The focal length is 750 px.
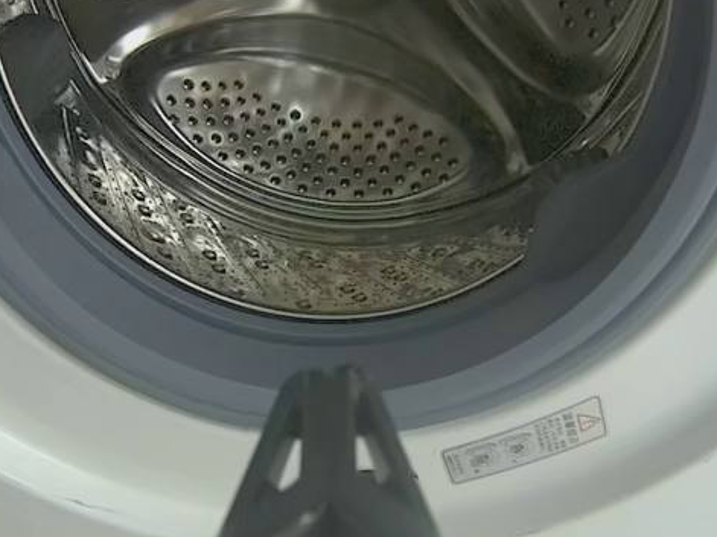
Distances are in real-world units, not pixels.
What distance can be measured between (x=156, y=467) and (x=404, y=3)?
1.440ft

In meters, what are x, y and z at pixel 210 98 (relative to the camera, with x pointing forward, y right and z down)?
(0.700, -0.135, -0.155)

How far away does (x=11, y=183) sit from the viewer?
0.348 meters

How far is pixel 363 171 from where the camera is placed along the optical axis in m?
0.732

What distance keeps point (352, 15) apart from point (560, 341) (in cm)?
41.5

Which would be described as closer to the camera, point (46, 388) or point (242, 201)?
point (46, 388)

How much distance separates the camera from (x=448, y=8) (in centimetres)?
64.2

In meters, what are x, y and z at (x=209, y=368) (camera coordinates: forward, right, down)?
(0.362, -0.073, 0.049)

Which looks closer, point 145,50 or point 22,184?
point 22,184

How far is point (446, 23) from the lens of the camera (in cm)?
64.9

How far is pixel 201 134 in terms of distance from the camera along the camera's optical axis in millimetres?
718

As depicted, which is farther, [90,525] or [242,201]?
[242,201]

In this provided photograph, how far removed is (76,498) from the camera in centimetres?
37.9

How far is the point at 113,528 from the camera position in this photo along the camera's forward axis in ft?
1.259

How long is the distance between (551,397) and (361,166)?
420 millimetres

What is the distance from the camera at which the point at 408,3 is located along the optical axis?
0.645m

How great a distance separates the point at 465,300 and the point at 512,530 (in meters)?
0.121

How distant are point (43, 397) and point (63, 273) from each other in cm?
6.9

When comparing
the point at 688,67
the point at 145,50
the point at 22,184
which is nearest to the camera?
the point at 688,67

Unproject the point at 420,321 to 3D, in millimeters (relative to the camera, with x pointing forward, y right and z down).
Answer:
(394, 33, 28)

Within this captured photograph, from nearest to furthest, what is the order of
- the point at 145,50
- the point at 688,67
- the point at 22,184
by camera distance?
the point at 688,67
the point at 22,184
the point at 145,50

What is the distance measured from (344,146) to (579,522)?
1.460 ft

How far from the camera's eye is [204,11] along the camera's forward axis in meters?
0.657
